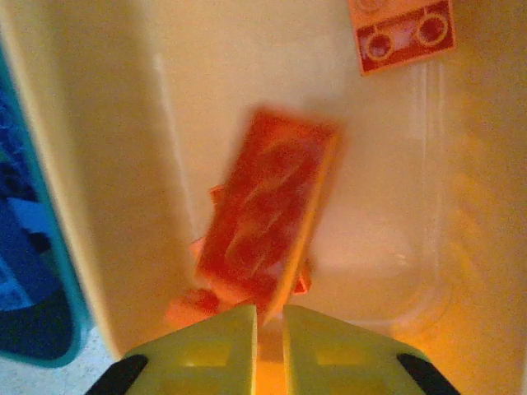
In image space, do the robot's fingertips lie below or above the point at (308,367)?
above
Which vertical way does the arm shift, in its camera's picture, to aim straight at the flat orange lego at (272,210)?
up
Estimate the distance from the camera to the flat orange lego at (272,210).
about 127 mm
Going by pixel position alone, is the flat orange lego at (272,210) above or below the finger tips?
above
